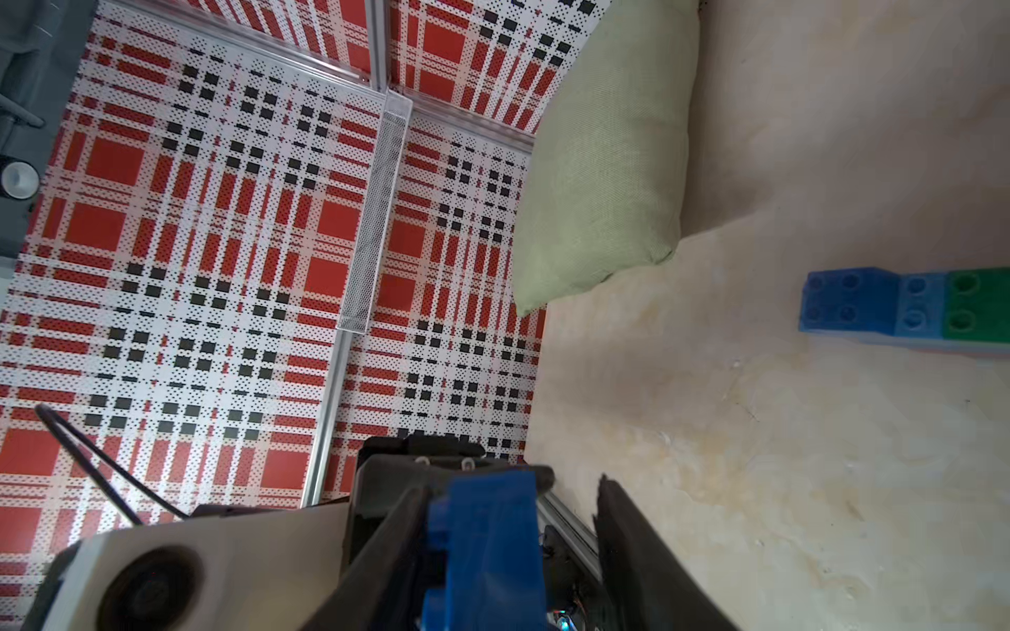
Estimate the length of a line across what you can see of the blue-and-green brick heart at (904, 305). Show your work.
True size ≈ 3.3 cm
Opposite edges: (904, 274), (904, 342)
Apparent size = 342 − 274 = 68 px
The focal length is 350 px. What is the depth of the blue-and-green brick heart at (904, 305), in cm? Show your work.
Depth = focal length × true size / apparent size = 350 × 3.3 / 68 = 17.0 cm
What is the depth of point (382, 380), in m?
0.754
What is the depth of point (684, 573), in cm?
6.4
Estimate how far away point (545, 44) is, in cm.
62.9
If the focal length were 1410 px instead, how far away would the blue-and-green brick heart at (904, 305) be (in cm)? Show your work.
Depth = focal length × true size / apparent size = 1410 × 3.3 / 68 = 68.4 cm
